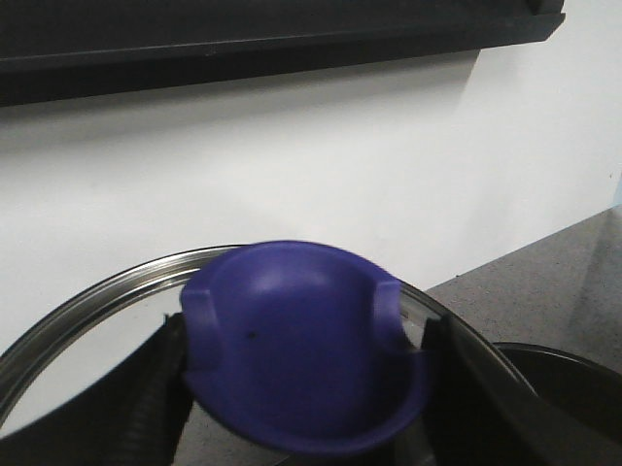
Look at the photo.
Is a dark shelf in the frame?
yes
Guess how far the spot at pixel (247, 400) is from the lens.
10.1 cm
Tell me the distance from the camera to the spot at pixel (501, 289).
59.7 cm
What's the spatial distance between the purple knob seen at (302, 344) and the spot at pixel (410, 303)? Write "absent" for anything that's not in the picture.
8.5 cm
